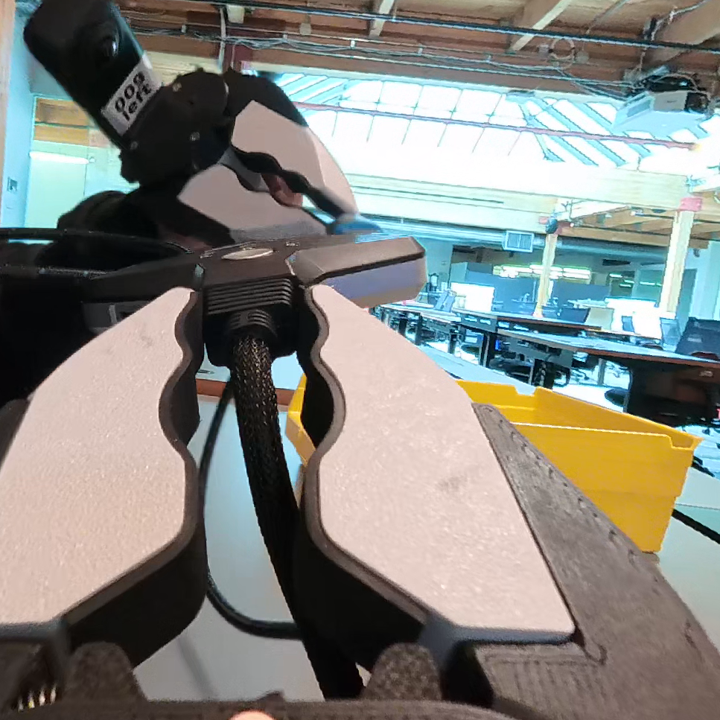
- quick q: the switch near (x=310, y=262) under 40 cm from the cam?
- Yes
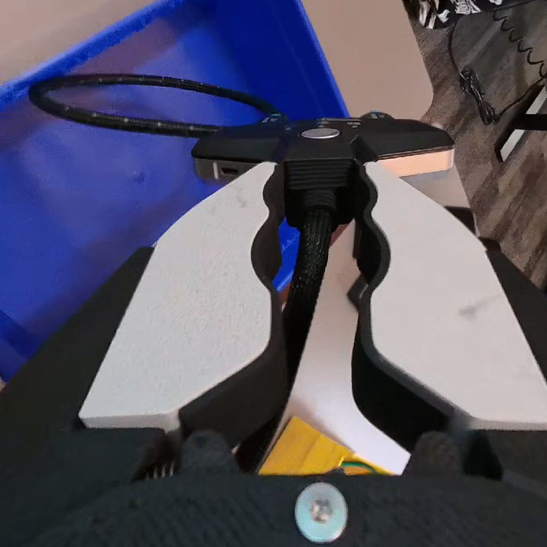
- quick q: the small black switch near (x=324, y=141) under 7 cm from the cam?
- No
